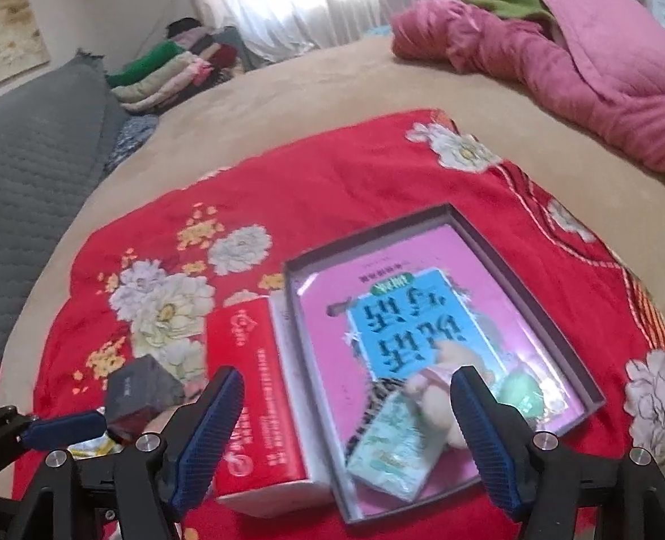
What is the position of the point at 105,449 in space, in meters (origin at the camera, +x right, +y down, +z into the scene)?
(-0.253, 0.193, 0.287)

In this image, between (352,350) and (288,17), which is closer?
(352,350)

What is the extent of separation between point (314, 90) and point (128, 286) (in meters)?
0.811

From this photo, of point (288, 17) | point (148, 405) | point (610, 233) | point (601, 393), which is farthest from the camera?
point (288, 17)

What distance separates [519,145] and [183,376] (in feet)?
2.077

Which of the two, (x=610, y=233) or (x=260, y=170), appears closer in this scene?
(x=610, y=233)

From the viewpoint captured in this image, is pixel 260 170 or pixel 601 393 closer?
pixel 601 393

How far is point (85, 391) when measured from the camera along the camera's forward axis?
397 millimetres

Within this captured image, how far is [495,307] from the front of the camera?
1.068 feet

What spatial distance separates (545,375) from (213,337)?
0.298 m

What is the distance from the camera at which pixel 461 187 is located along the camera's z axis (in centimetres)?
45.4

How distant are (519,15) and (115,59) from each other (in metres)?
2.465

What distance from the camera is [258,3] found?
199.4 centimetres

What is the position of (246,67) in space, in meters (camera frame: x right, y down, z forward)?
(-0.646, -1.478, 2.200)

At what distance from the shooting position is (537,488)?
5.8 cm

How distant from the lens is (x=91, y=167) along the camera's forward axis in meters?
1.133

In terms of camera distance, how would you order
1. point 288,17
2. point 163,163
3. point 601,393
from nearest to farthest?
point 601,393, point 163,163, point 288,17

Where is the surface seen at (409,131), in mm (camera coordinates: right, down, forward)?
(143, -265, 618)

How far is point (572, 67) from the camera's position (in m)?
0.526

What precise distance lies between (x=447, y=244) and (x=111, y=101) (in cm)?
182.2

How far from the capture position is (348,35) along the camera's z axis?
2.289 meters

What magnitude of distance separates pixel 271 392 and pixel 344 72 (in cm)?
116.5

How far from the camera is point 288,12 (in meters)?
2.081
